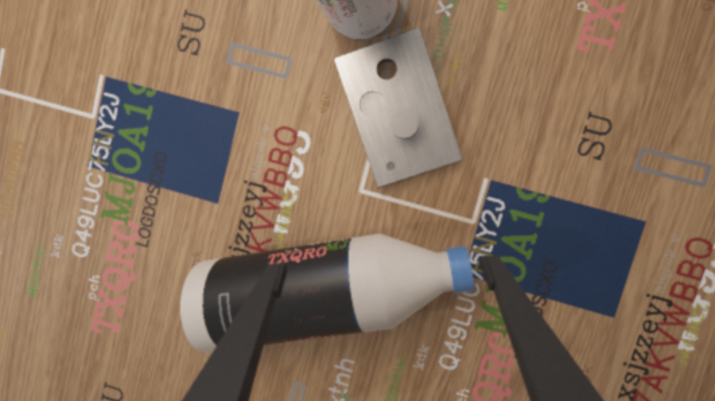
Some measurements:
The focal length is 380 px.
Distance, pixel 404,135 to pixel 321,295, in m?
0.119
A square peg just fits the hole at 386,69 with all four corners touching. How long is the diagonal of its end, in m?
0.015
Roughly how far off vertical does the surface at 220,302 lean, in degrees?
73
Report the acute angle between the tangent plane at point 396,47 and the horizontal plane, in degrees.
0
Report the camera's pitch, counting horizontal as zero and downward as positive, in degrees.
79
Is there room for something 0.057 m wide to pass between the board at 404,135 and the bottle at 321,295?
no
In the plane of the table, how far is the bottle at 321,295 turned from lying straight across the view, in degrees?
10
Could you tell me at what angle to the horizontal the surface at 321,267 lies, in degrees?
41
